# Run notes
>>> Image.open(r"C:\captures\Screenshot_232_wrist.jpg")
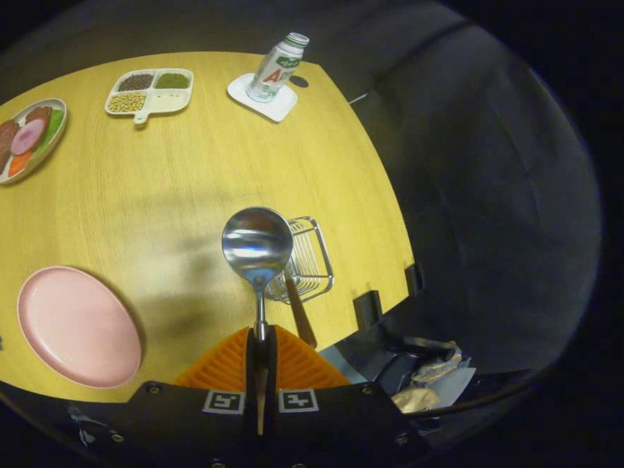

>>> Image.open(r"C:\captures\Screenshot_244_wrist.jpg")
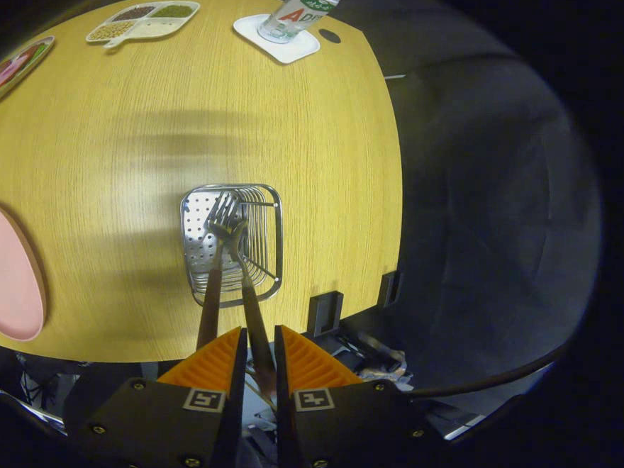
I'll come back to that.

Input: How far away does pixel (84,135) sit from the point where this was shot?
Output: About 5.4 in.
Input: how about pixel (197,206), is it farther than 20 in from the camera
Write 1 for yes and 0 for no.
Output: 0
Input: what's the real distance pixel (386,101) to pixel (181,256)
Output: About 19.6 in.
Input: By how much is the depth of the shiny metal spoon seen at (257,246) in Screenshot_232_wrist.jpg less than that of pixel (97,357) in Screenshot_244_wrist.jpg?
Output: 1.3 in.
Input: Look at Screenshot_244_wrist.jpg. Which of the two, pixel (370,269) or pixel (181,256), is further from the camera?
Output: Pixel (370,269).
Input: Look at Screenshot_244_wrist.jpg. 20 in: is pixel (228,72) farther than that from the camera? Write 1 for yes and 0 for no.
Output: 0
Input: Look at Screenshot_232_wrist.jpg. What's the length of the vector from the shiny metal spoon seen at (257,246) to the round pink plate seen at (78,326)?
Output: About 11.6 in.
